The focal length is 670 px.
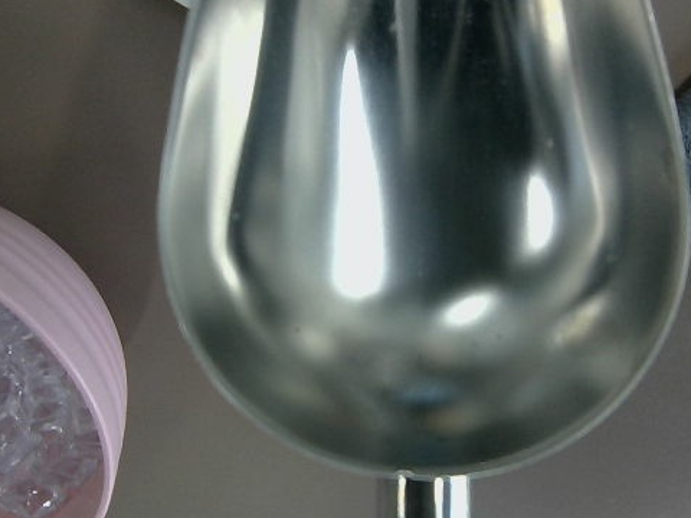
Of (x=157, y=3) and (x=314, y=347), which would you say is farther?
(x=157, y=3)

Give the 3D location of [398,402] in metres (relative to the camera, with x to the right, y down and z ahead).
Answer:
(0.010, 0.029, 0.132)

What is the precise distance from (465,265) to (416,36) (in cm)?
5.0

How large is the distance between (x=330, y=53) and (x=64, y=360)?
0.165 metres

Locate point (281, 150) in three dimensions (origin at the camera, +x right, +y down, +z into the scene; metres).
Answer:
(-0.014, -0.023, 0.142)

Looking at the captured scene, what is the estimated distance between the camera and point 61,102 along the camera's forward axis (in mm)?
302

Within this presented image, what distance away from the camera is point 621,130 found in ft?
0.519

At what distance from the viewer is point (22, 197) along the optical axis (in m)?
0.326

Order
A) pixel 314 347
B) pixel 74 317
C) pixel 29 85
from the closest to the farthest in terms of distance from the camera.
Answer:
pixel 314 347 → pixel 74 317 → pixel 29 85

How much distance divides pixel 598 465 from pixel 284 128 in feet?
1.032

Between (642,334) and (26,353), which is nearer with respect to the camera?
(642,334)

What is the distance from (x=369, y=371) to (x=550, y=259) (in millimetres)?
46

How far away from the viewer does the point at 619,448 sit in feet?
1.202

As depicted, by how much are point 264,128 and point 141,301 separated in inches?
9.06

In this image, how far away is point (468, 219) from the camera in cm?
14.0

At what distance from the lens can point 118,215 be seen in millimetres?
326

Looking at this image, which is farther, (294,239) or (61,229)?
(61,229)

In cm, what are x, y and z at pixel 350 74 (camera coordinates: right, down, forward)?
(0.1, -4.0, 14.4)

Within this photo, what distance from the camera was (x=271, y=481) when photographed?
0.401 metres

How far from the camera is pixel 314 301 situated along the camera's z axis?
0.451 ft

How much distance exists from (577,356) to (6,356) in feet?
0.888

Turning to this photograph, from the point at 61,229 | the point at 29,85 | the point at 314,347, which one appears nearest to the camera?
the point at 314,347

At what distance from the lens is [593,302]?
0.144 meters
